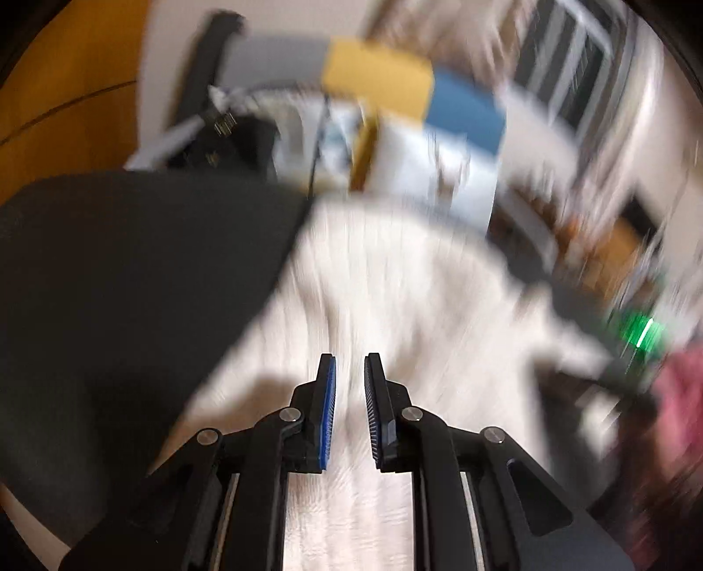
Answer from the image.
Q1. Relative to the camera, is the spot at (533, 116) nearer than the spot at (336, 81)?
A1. No.

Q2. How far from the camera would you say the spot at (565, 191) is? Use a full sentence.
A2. The range from the camera to the spot at (565, 191) is 101.1 centimeters.

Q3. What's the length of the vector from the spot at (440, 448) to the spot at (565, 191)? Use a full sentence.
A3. Between the spot at (440, 448) and the spot at (565, 191), the distance is 159.4 centimeters.

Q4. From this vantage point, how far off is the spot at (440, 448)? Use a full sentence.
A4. The depth at the spot at (440, 448) is 6.2 centimeters.

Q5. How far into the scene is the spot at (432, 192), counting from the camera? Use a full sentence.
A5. The depth at the spot at (432, 192) is 83.1 centimeters.

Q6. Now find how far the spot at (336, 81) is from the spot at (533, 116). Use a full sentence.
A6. As the crow flies, the spot at (533, 116) to the spot at (336, 81) is 116.7 centimeters.

